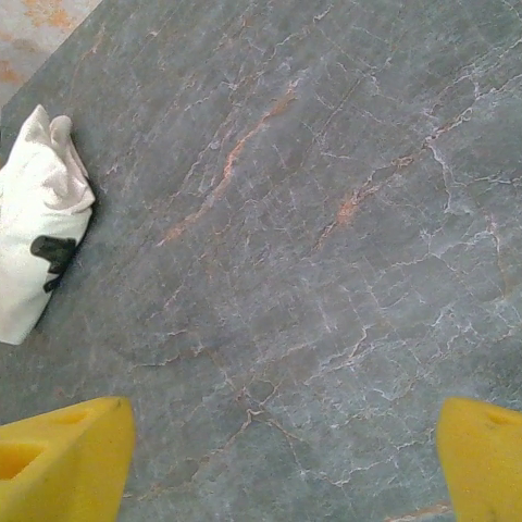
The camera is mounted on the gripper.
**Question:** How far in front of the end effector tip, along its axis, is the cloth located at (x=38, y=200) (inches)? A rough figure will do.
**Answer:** 13

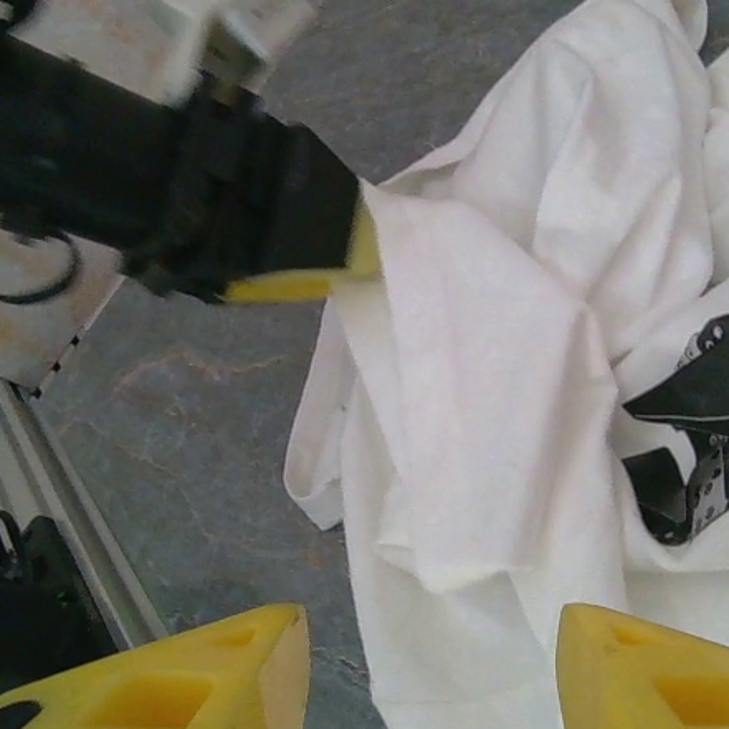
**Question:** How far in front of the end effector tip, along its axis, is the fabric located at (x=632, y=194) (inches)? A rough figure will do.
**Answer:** 6

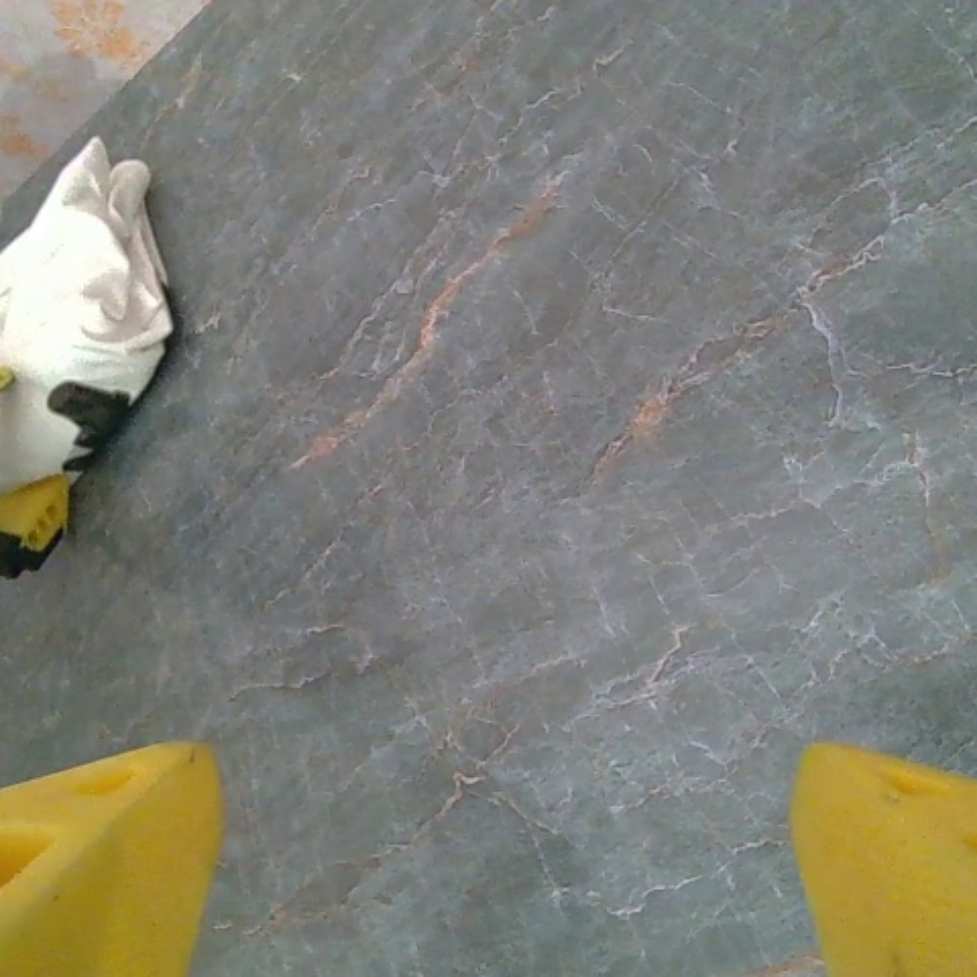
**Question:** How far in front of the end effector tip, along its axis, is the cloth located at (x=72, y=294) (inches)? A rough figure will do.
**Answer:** 15

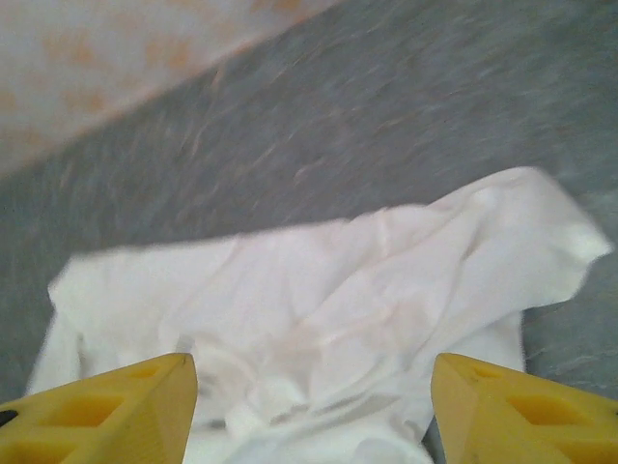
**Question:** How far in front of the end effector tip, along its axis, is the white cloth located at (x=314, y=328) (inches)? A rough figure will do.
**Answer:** 7

